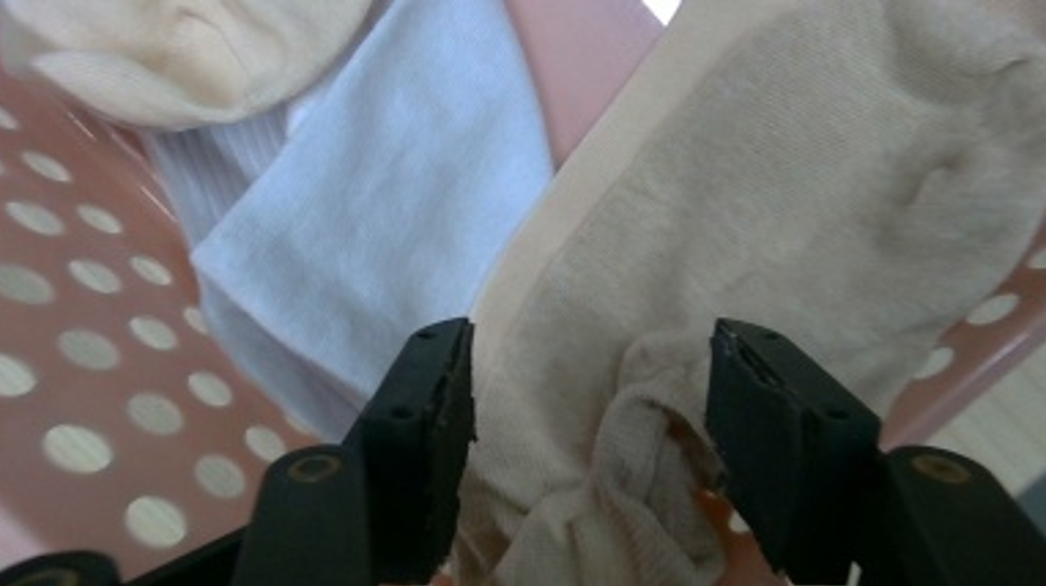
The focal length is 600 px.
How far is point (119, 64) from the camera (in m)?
0.116
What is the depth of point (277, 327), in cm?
11.5
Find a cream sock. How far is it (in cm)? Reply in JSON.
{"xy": [179, 47], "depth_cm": 12.1}
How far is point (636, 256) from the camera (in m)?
0.133
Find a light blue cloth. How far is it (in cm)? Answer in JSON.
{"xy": [373, 206], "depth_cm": 12.2}
